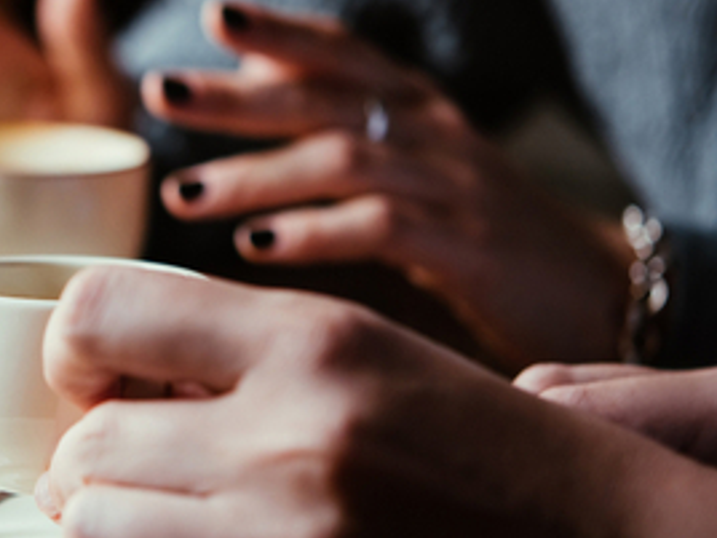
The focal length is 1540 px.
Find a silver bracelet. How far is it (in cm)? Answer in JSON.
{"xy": [646, 287], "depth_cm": 57.6}
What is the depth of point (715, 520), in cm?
33.3
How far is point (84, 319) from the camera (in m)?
0.338
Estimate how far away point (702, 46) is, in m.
0.708
